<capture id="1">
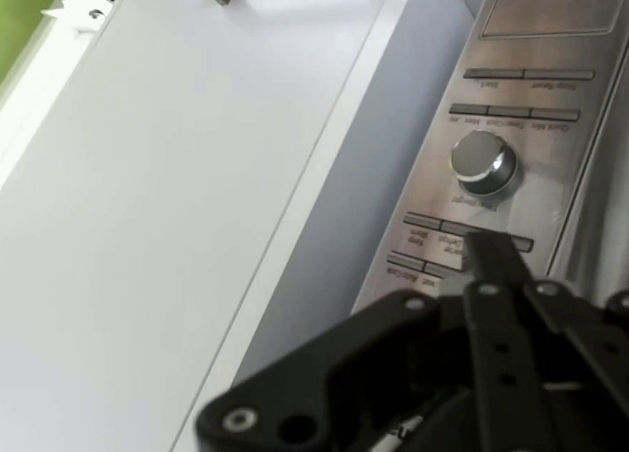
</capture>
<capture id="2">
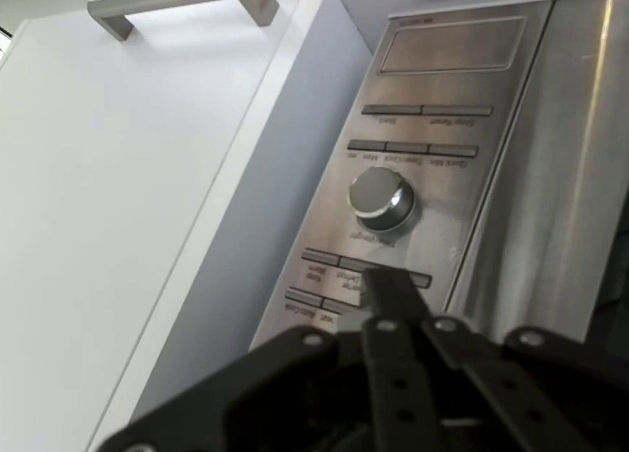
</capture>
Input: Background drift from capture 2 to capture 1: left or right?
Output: Right
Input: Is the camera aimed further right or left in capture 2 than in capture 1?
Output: Right
